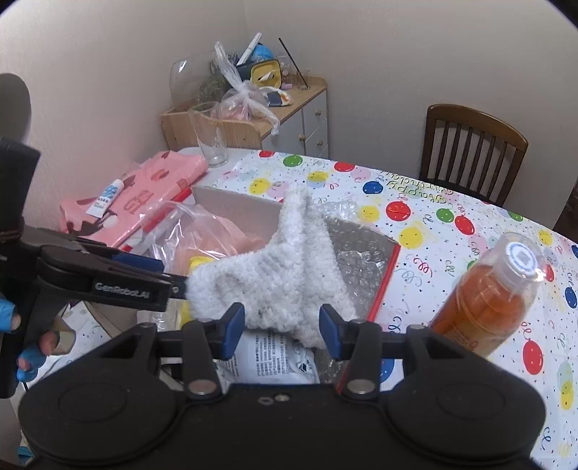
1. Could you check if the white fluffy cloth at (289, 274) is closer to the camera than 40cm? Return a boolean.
true
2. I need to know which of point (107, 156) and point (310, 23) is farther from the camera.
point (310, 23)
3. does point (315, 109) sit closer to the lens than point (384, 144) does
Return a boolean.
true
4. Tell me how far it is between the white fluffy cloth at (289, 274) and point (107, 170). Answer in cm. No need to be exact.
68cm
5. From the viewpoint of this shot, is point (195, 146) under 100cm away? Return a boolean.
true
